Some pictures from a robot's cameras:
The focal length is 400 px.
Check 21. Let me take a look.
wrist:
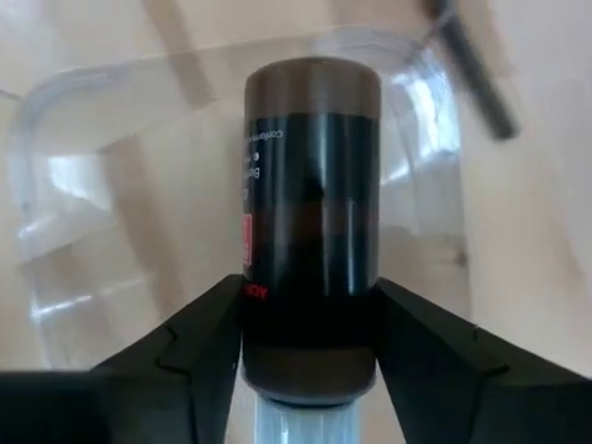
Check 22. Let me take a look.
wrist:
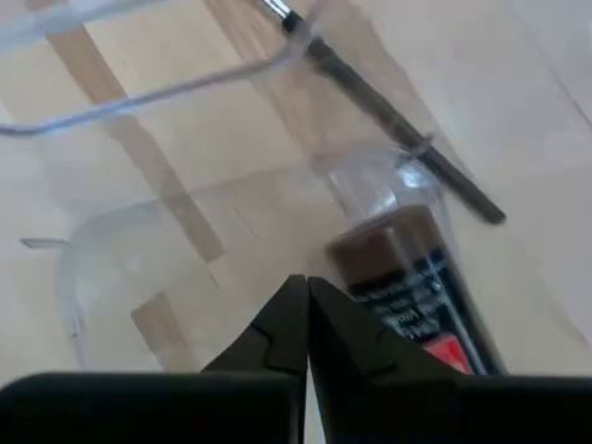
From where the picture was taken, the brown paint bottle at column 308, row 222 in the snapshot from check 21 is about 8.9 cm away.
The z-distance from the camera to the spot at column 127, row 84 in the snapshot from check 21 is 12.5 cm.
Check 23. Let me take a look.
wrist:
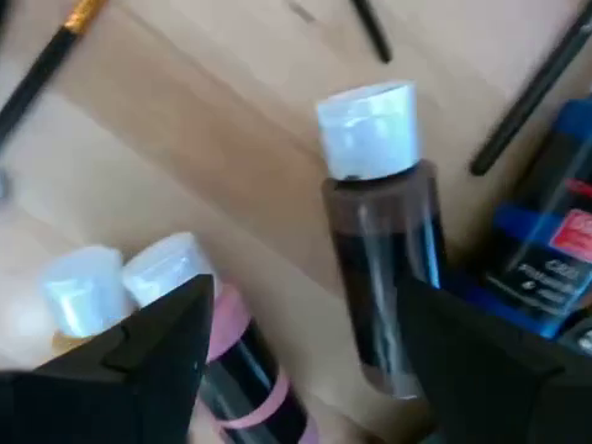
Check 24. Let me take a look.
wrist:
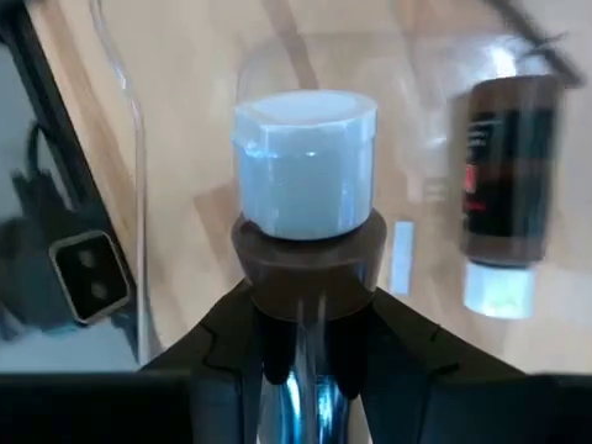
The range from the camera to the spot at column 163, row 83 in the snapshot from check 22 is 14.7 cm.
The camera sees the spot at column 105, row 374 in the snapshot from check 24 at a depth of 3.5 cm.
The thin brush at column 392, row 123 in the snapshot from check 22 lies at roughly 14.5 cm from the camera.
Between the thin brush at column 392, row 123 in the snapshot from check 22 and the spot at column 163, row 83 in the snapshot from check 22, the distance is 8.6 cm.
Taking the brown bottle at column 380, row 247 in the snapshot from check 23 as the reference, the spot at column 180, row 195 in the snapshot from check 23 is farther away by 2.1 cm.
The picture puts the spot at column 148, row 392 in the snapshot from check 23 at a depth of 6.3 cm.
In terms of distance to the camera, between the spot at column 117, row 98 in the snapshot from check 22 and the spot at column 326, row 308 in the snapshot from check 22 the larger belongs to the spot at column 117, row 98 in the snapshot from check 22.
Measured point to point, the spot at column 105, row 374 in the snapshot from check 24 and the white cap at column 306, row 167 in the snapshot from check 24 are 4.9 cm apart.
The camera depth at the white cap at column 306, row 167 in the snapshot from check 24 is 7.3 cm.
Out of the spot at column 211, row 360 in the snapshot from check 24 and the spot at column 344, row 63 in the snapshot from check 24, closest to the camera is the spot at column 211, row 360 in the snapshot from check 24.
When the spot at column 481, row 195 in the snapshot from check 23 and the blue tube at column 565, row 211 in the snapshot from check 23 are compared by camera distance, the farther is the spot at column 481, row 195 in the snapshot from check 23.
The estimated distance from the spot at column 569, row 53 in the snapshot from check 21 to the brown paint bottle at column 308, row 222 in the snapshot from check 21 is 9.7 cm.
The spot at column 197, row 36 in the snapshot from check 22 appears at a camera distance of 14.7 cm.
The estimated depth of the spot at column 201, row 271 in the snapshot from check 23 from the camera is 12.5 cm.
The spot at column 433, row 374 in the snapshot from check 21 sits 7.4 cm from the camera.
